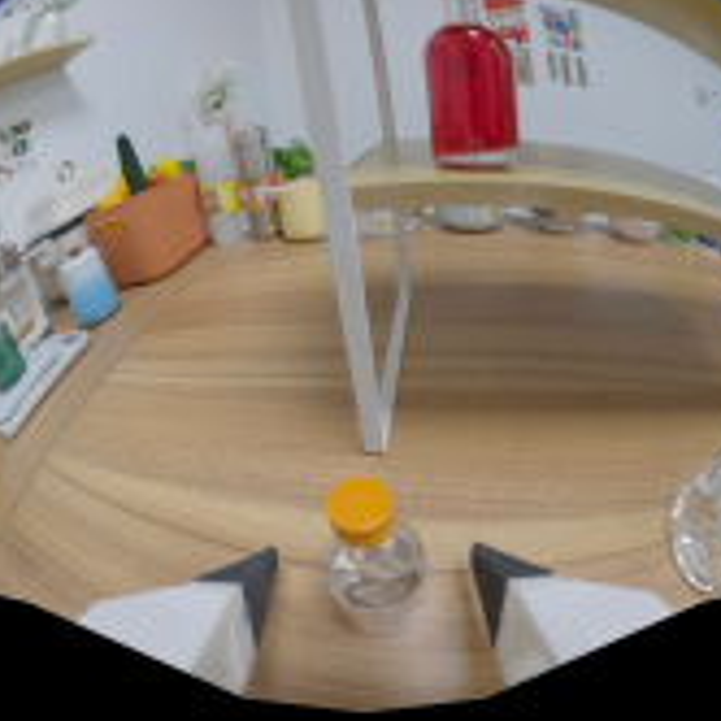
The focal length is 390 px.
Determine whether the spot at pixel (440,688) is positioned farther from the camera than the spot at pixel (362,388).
No

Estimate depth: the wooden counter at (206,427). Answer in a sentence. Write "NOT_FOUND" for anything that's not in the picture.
The camera is 10.6 inches from the wooden counter at (206,427).

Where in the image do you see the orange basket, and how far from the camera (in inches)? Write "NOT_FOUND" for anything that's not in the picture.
(154,228), 19.5 inches

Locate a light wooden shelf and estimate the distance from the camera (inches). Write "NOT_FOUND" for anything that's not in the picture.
(575,180), 4.9 inches

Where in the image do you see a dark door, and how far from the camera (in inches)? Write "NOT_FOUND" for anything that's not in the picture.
NOT_FOUND

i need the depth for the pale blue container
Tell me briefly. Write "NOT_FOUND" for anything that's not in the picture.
About 17.1 inches.

